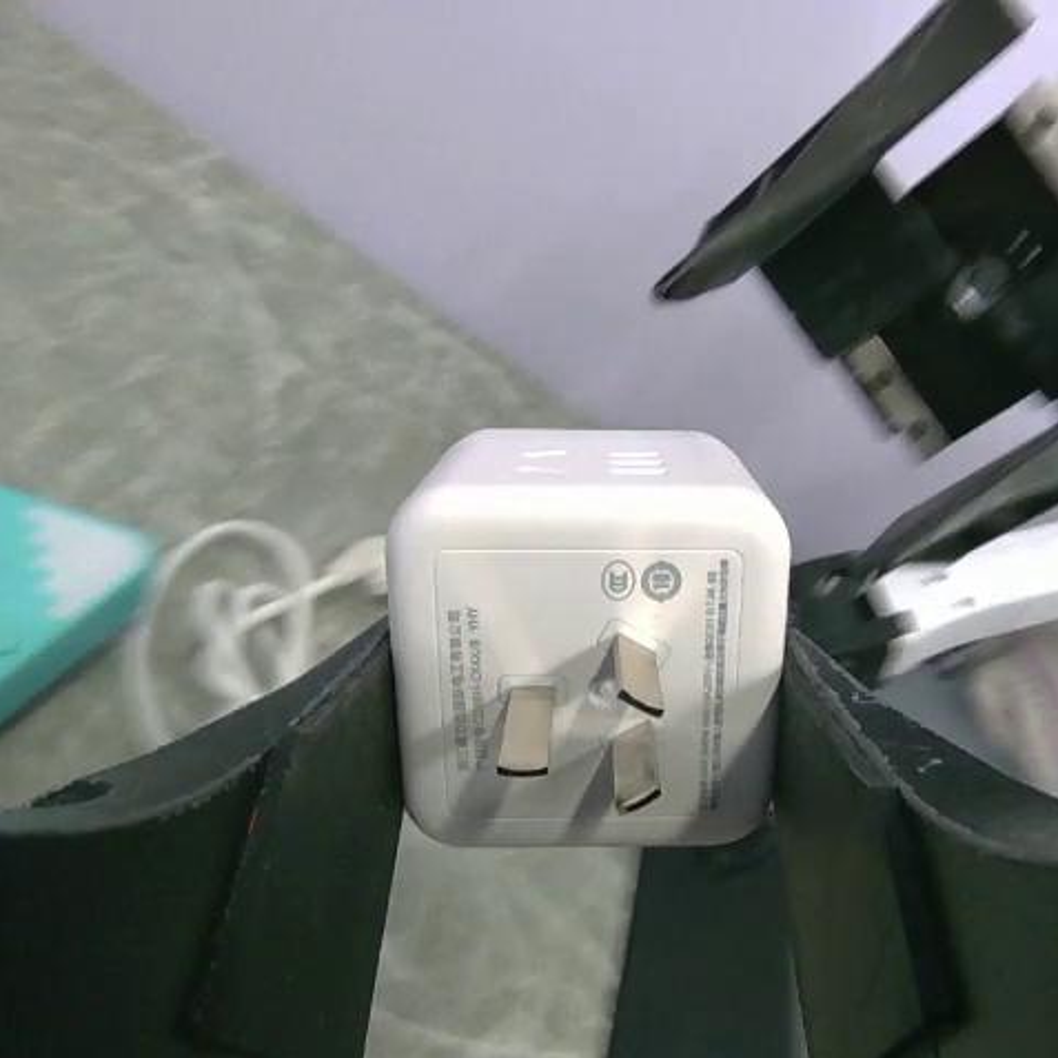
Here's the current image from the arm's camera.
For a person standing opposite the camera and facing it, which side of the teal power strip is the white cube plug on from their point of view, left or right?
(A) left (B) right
(A) left

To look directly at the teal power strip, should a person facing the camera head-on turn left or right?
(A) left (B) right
(B) right

